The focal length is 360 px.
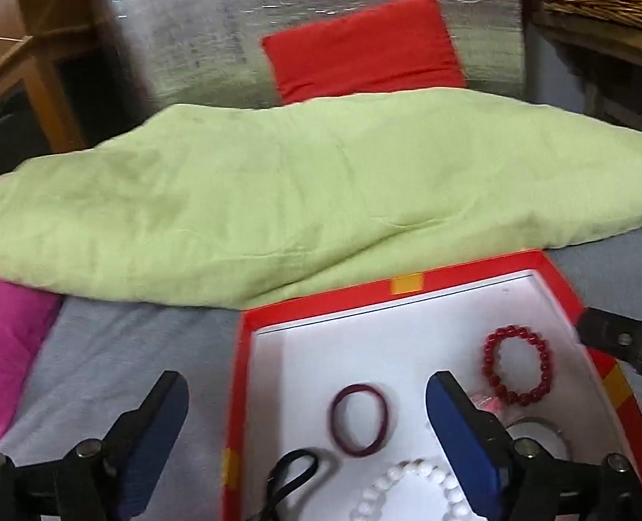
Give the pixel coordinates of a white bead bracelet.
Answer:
(413, 512)

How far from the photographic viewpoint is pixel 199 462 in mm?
221

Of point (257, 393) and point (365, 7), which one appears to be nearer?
point (257, 393)

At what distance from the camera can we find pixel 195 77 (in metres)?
0.766

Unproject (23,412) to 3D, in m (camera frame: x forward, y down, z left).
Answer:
(0.265, 0.165, 0.330)

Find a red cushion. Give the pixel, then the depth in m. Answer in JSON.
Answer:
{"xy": [363, 48], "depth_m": 0.659}

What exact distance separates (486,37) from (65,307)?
0.982 meters

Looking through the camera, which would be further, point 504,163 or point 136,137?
point 136,137

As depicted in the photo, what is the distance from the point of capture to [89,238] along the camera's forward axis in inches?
11.39

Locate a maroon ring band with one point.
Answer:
[361, 419]

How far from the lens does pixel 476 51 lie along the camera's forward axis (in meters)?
0.693

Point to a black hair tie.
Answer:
(287, 483)

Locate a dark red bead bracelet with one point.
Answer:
(518,364)

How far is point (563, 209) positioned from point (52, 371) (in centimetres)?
57.0

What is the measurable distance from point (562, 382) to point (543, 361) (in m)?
0.022

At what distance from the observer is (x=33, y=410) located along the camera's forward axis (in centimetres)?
26.7

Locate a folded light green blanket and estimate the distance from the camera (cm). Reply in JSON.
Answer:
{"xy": [305, 196], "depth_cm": 31.9}

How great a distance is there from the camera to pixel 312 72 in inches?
27.46

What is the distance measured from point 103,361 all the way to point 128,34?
0.792m

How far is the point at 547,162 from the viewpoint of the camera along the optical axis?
1.017 feet

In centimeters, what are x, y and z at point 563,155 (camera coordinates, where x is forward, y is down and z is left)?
(30.7, -11.7, -26.2)

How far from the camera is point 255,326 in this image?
29.8 cm
